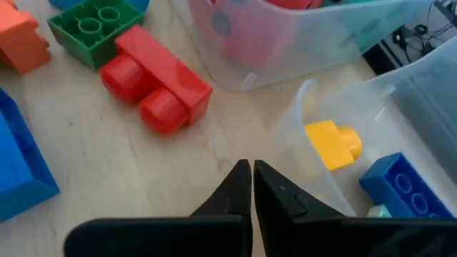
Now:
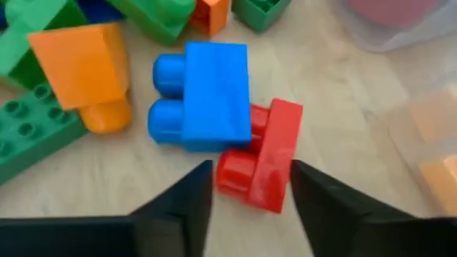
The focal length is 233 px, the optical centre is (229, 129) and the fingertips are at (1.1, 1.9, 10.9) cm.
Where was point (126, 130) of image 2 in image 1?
out of view
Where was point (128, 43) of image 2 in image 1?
out of view
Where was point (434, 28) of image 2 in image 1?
[288, 70]
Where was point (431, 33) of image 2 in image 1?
[289, 73]
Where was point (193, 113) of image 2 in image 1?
out of view
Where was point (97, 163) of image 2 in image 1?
out of view
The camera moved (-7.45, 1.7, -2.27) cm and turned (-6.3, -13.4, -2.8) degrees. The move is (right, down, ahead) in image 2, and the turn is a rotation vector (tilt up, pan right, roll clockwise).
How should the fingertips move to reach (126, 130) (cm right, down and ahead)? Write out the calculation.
In image 1: out of view, so can't triangulate
Depth ≈ 15.4 cm
Right of the camera = (x - centre x) * depth / focal length = (126 - 229) * 15.4 / 233 = -6.8 cm
Down from the camera = (y - centre y) * depth / focal length = (130 - 129) * 15.4 / 233 = 0.1 cm
From the fingertips = (right, down, depth) - fingertips = (-6.8, 0.1, 15.4) - (1.1, 1.9, 10.9) = (-7.9, -1.8, 4.5) cm
Between the fingers? no
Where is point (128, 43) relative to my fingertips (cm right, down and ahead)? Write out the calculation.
In image 1: out of view, so can't triangulate
Depth ≈ 17.6 cm
Right of the camera = (x - centre x) * depth / focal length = (128 - 229) * 17.6 / 233 = -7.6 cm
Down from the camera = (y - centre y) * depth / focal length = (43 - 129) * 17.6 / 233 = -6.5 cm
From the fingertips = (right, down, depth) - fingertips = (-7.6, -6.5, 17.6) - (1.1, 1.9, 10.9) = (-8.7, -8.4, 6.7) cm
Between the fingers? no
